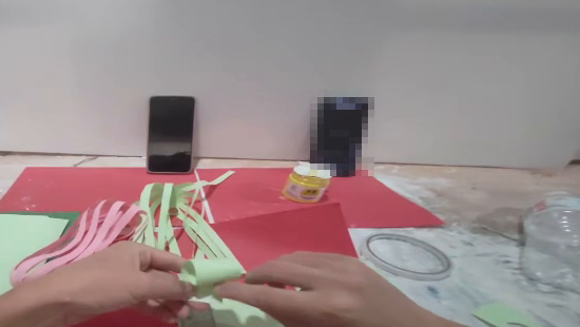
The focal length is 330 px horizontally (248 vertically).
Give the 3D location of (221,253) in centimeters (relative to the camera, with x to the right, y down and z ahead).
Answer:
(-6.7, 12.6, 35.2)

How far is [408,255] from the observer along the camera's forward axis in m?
0.448

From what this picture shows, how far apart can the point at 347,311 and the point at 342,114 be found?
46.7 centimetres

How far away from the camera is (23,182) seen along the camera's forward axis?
0.422m

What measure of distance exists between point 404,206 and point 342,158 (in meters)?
0.131

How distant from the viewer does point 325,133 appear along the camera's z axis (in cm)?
61.7

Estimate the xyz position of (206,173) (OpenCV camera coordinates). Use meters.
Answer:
(-0.134, 0.018, 0.579)

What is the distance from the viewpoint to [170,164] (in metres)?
0.540

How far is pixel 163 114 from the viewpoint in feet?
1.741

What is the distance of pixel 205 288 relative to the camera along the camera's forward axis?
0.239 meters

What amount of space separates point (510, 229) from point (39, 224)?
60.7 cm

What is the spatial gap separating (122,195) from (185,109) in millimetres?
211

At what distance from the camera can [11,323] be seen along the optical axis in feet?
0.434

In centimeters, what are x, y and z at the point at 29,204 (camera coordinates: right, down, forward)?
(-34.4, 6.3, 37.0)

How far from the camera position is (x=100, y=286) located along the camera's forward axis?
168 mm

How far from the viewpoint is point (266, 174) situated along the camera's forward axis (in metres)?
0.602
